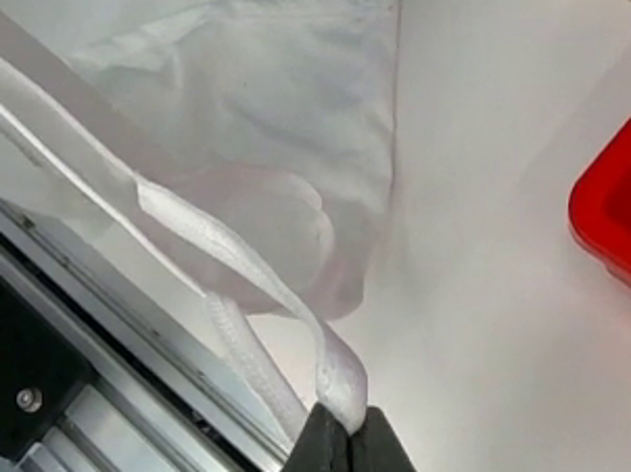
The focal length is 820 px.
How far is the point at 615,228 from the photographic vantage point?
329 millimetres

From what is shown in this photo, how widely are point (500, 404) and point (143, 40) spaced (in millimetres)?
320

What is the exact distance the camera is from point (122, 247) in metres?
0.48

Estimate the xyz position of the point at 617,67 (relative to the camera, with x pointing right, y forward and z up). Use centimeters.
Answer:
(16.1, 43.8, 8.9)

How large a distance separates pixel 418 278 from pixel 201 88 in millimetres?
185

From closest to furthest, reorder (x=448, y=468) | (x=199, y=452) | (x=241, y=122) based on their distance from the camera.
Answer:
(x=448, y=468) → (x=199, y=452) → (x=241, y=122)

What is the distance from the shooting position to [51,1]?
22.57 inches

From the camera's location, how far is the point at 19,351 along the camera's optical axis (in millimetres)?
469

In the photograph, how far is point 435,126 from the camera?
1.497 ft

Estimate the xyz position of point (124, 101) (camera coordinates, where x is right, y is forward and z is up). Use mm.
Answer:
(-116, 519, 81)

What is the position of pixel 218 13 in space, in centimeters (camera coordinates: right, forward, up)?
(-6.0, 52.7, 13.7)

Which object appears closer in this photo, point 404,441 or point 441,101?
point 404,441

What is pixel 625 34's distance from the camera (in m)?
0.44

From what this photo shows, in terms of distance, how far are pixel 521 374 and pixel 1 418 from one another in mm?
286

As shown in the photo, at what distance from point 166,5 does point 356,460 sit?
1.566 feet

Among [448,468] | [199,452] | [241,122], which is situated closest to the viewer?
[448,468]

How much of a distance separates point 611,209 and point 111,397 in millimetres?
282

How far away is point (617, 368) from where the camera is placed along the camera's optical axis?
1.250 feet

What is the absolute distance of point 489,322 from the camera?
40.7 centimetres

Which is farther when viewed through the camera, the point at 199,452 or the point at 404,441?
the point at 199,452

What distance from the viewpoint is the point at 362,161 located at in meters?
0.46

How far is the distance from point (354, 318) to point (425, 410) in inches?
2.44
